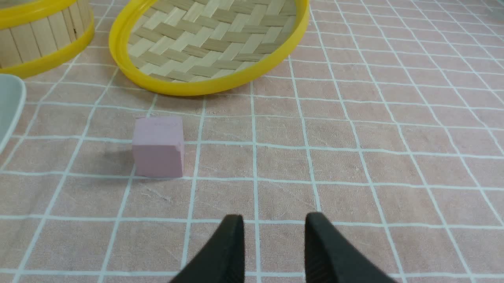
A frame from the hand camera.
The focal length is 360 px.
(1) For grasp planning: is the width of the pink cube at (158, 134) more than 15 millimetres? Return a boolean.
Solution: true
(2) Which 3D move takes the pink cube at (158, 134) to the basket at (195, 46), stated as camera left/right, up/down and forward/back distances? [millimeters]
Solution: right 1 millimetre, up 107 millimetres, forward 147 millimetres
